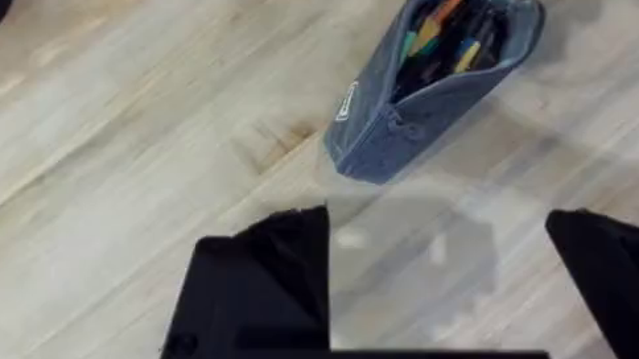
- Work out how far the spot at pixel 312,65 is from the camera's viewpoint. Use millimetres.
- 491 millimetres.
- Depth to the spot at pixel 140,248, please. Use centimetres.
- It's about 47.8 centimetres away.
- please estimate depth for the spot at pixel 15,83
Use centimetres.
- About 50.1 centimetres.
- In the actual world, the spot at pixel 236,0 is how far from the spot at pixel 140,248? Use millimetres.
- I'd say 271 millimetres.
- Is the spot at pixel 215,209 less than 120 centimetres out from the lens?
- yes
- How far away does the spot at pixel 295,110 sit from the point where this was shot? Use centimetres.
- Approximately 48.7 centimetres.
